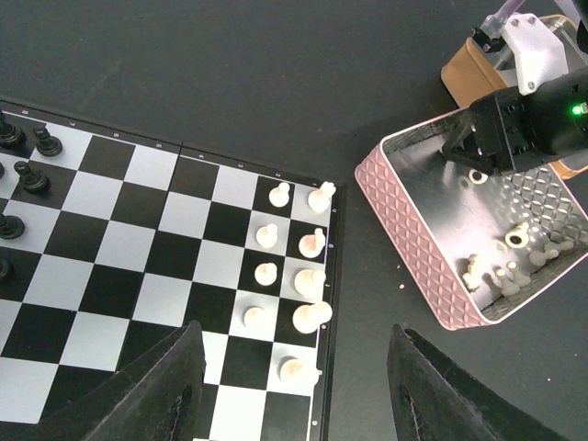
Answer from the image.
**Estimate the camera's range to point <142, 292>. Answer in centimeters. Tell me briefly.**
The camera sees point <142, 292> at a depth of 23.9 cm.

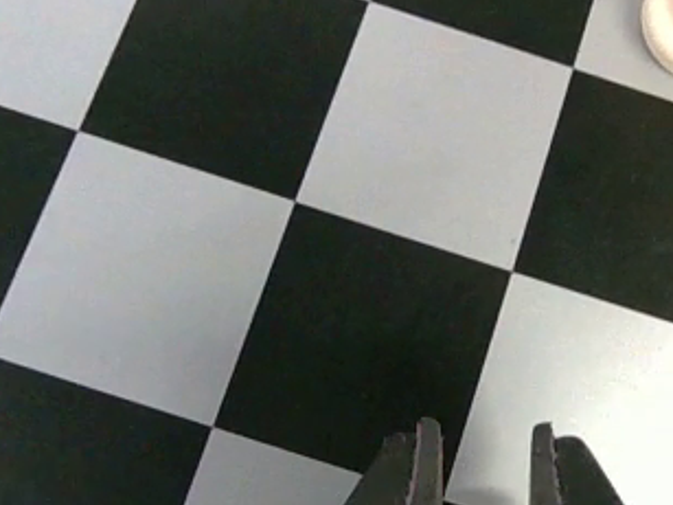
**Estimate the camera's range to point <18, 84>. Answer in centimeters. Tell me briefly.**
The camera sees point <18, 84> at a depth of 12.7 cm.

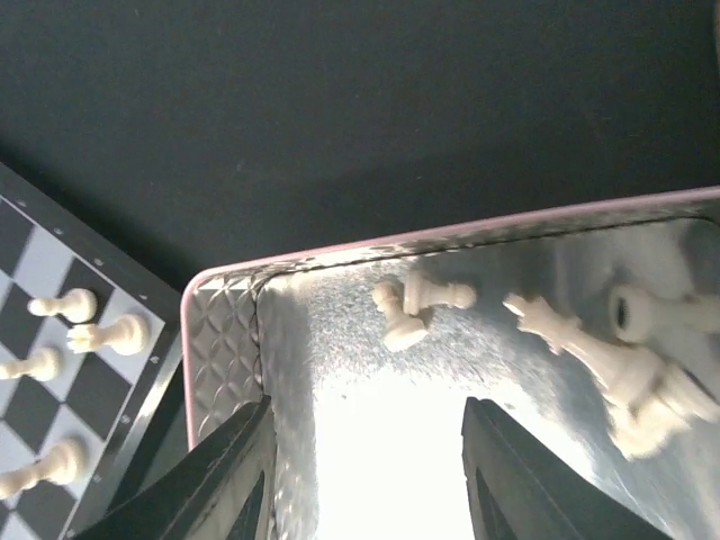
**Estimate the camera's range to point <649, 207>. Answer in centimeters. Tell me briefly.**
The camera sees point <649, 207> at a depth of 10.8 cm.

